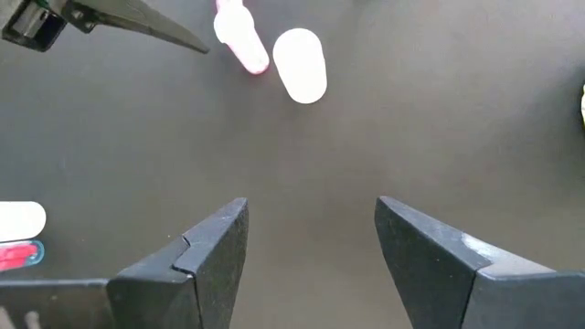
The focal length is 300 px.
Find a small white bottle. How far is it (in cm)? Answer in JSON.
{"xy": [234, 28], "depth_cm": 19.8}
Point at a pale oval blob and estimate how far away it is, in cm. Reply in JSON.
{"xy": [23, 215], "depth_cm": 25.7}
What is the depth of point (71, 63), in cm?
29.3
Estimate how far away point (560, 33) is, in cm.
22.3
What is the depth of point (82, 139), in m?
0.279
